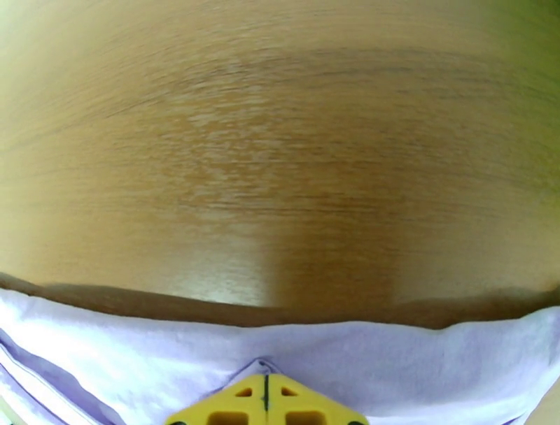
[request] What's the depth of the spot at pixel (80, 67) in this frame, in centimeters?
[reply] 9.2 cm.
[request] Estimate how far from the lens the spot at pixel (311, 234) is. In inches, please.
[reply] 3.5 in.
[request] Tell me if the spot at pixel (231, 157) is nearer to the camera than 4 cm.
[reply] No.
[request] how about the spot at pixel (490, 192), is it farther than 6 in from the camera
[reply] No.
